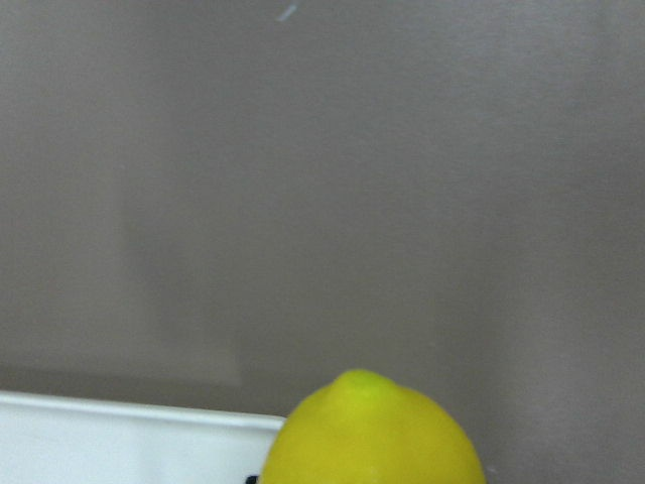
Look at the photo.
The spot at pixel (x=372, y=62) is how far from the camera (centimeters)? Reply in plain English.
Estimated at 18.7 cm.
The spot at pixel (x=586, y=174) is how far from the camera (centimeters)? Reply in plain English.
Estimated at 17.6 cm.
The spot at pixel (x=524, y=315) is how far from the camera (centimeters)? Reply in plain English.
Estimated at 18.1 cm.
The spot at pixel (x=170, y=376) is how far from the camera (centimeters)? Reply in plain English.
Estimated at 20.7 cm.
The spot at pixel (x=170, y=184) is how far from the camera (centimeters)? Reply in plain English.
Estimated at 20.5 cm.
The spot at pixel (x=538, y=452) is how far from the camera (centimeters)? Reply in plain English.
Estimated at 18.2 cm.
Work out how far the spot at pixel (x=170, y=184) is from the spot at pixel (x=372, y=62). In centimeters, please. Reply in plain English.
About 10.0 cm.
